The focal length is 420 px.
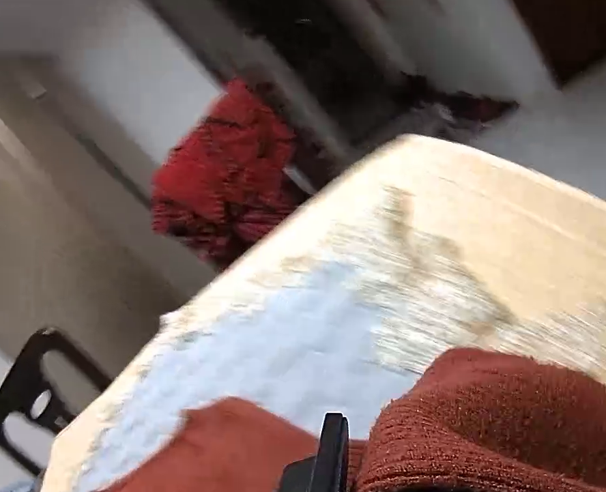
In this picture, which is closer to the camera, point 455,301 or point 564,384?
point 564,384

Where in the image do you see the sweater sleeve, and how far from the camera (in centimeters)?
[506, 430], 9.1 centimeters

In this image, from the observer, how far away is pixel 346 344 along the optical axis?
0.28m

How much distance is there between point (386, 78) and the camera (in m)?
3.26

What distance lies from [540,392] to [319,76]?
11.245 feet

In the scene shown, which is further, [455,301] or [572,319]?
[455,301]

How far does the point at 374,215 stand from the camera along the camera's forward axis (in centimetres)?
39.8

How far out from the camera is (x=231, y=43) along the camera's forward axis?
9.501 feet

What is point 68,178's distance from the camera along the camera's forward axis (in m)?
1.10

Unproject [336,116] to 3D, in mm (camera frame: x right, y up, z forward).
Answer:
(246, 1064, 3315)

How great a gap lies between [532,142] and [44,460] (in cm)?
214.4

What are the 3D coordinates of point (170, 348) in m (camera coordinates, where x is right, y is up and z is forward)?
(-0.181, -0.130, 0.535)

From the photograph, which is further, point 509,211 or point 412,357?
point 509,211

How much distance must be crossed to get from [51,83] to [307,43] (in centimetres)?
208.0

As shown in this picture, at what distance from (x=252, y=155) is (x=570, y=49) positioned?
1.92m

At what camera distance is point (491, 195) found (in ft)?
0.98

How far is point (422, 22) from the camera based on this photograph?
7.800ft

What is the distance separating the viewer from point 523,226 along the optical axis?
0.819ft
